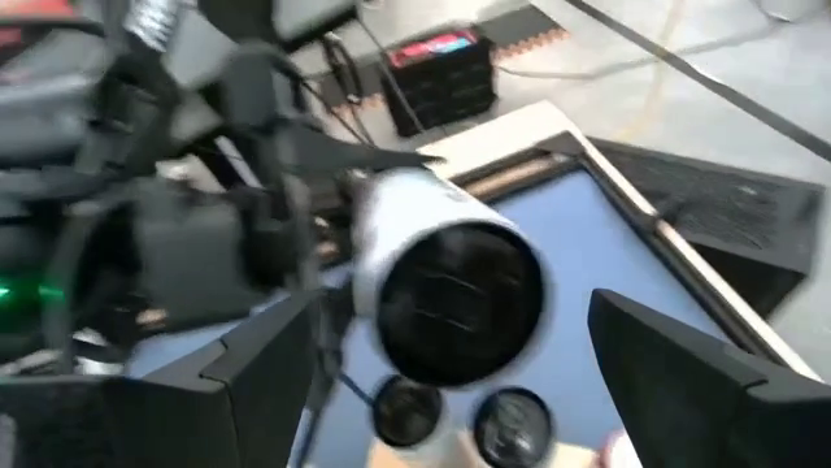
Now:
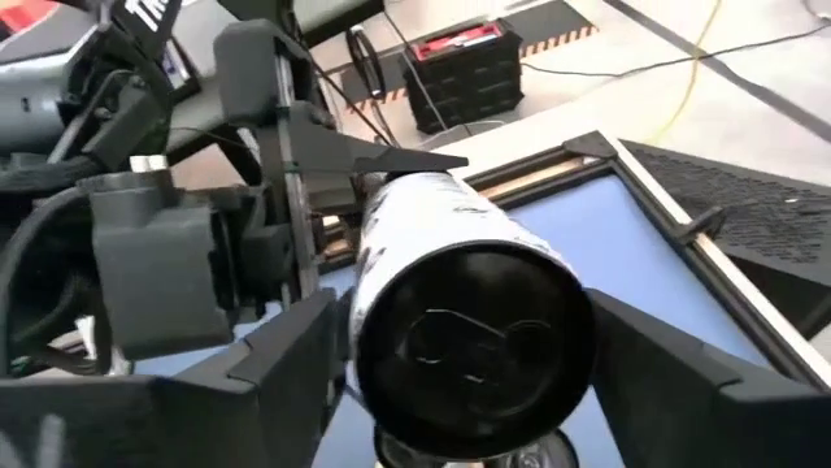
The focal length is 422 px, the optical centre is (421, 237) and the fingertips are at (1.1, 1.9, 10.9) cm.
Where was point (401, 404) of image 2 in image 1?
[407, 350]
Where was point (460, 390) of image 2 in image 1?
[452, 336]
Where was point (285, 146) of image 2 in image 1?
[285, 151]
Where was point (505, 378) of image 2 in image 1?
[485, 324]
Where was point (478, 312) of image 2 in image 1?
[464, 276]
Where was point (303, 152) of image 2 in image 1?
[305, 156]
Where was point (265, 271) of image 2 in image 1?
[274, 259]
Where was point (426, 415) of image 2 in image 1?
[425, 357]
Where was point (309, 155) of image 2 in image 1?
[311, 158]
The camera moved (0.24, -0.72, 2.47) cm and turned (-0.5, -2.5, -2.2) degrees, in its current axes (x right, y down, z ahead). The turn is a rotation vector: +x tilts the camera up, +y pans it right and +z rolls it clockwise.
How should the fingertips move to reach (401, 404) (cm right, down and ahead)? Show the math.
In image 1: (407, 350)
Lens distortion: small
With the camera's turn undone = (407, 350) rotated by (0.5, 2.5, 2.2) degrees = (421, 346)
Shift in y = 346 − 404 = -58 px
Pixels from centre = 346 − 237 = 109 px
Depth = (focal length × move down − pixels from centre × move ahead) / shift = (422 × (-0.72) − 109 × 2.47) / (-58) = (-303.84 − 269.23) / (-58) = -573.07 / (-58) = 9.9 cm
Right of the camera = (x − centre x) × depth / focal length = (401 − 421) × 9.9 / 422 = -0.5 cm
Down from the camera = (y − centre y) × depth / focal length = (404 − 237) × 9.9 / 422 = 3.9 cm
Offset = (right, down, depth) − fingertips = (-0.5, 3.9, 9.9) − (1.1, 1.9, 10.9) = (-1.6, 2.0, -1.0) cm
If I closed now, would that point be between the fingertips? maybe
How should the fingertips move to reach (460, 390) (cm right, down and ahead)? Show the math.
In image 1: (452, 336)
Lens distortion: small
With the camera's turn undone = (452, 336) rotated by (0.5, 2.5, 2.2) degrees = (467, 334)
Shift in y = 334 − 390 = -56 px
Pixels from centre = 334 − 237 = 97 px
Depth = (focal length × move down − pixels from centre × move ahead) / shift = (422 × (-0.72) − 97 × 2.47) / (-56) = (-303.84 − 239.59) / (-56) = -543.43 / (-56) = 9.7 cm
Right of the camera = (x − centre x) × depth / focal length = (460 − 421) × 9.7 / 422 = 0.9 cm
Down from the camera = (y − centre y) × depth / focal length = (390 − 237) × 9.7 / 422 = 3.5 cm
Offset = (right, down, depth) − fingertips = (0.9, 3.5, 9.7) − (1.1, 1.9, 10.9) = (-0.2, 1.6, -1.2) cm
If I closed now, would that point be between the fingertips? maybe
